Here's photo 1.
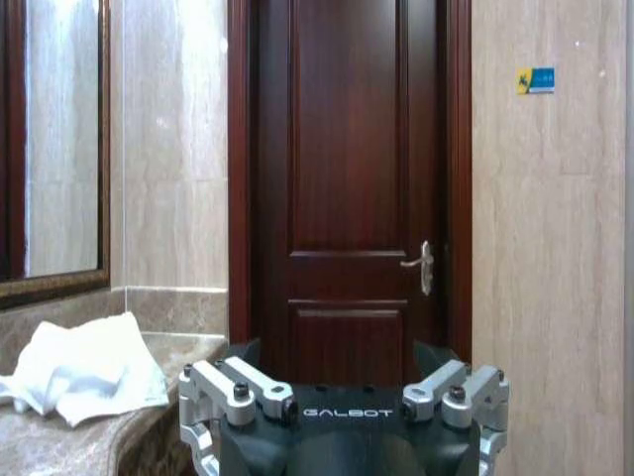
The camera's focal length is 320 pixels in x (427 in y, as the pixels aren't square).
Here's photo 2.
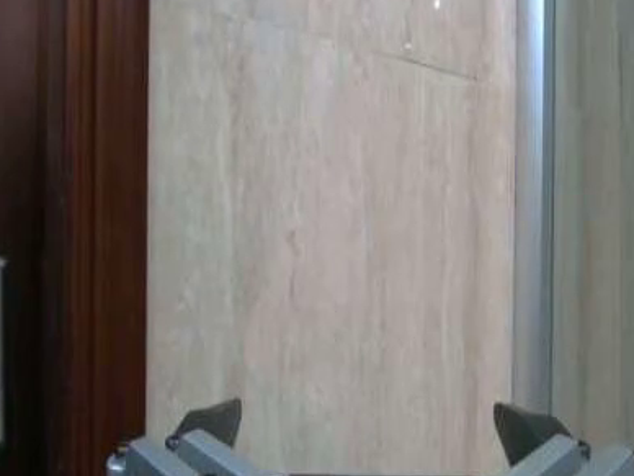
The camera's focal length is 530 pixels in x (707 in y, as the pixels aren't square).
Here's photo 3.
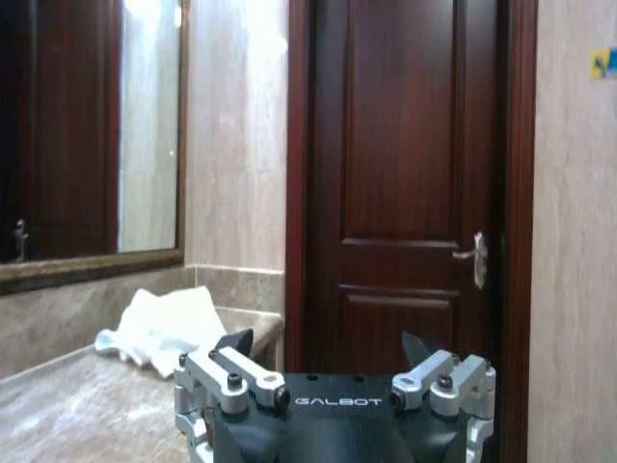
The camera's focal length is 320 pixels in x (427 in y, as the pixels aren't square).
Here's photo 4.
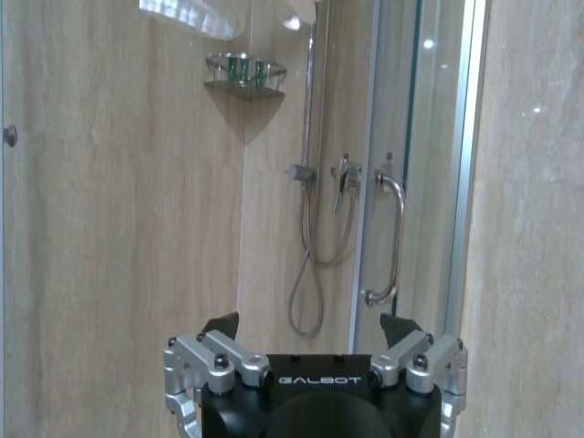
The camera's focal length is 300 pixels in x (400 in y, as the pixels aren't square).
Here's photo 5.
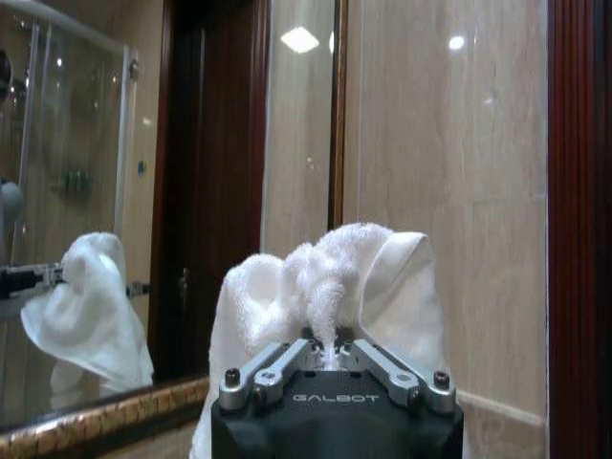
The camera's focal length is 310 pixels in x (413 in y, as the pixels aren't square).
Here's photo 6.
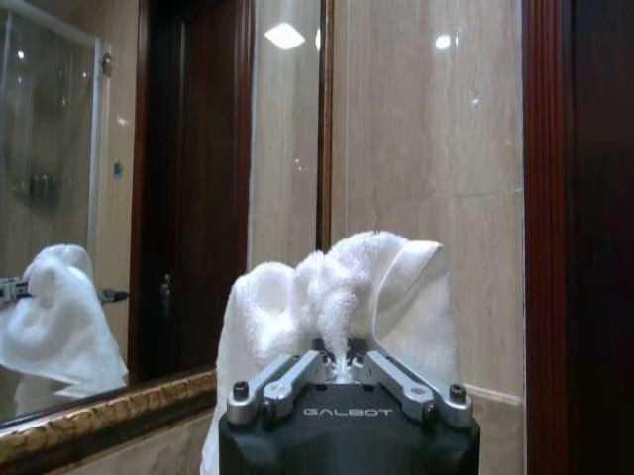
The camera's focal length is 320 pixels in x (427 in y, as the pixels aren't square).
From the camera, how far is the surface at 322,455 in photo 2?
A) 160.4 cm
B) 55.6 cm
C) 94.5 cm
B)

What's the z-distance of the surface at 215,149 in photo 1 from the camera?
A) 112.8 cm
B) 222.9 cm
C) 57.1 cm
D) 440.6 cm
A)

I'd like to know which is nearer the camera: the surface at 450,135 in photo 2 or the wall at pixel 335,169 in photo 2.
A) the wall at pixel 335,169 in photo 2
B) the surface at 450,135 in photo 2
A)

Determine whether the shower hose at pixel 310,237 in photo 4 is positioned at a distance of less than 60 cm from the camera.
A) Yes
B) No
B)

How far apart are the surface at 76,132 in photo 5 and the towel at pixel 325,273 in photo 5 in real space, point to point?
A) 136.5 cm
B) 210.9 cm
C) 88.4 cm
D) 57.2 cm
B)

